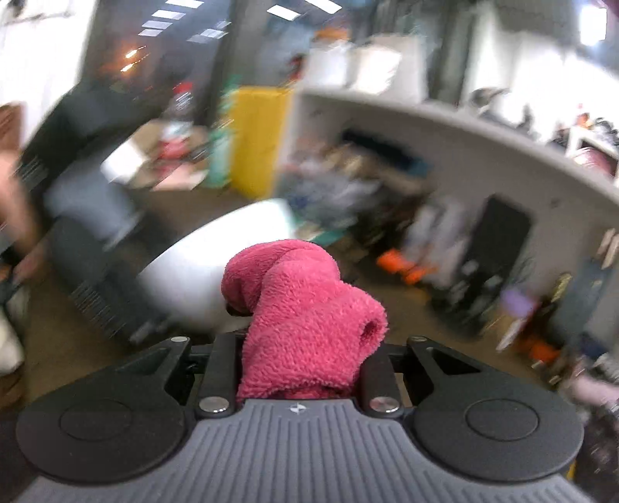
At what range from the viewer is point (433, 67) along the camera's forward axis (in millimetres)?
1747

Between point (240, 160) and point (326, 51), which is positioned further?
point (240, 160)

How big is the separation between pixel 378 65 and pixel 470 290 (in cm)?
38.1

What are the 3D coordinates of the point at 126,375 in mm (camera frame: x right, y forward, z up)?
(-45, 61, -32)

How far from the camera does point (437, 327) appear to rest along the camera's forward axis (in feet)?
1.008

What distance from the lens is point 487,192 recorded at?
0.393 metres

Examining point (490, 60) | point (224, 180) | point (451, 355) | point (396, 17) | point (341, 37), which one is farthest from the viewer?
point (490, 60)

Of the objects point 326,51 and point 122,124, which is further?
point 326,51

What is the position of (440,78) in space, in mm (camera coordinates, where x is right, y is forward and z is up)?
(1160, 1824, 1435)

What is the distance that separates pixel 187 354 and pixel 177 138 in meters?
0.698

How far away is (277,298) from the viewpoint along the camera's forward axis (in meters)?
0.083

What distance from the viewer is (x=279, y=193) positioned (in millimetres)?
510

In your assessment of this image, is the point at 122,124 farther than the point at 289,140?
No

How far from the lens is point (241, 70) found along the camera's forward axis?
965 millimetres

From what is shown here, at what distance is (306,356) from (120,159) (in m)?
0.671

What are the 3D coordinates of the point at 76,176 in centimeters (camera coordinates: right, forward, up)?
(-13.9, 13.4, 4.8)

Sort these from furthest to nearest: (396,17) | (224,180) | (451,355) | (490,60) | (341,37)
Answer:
(490,60) > (396,17) > (224,180) > (341,37) > (451,355)

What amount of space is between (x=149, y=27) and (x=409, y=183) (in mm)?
1307

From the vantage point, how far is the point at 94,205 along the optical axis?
6.01 inches

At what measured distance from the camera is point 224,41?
886mm

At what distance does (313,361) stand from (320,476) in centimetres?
2.9

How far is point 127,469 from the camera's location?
0.032 meters

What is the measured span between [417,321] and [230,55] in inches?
43.61
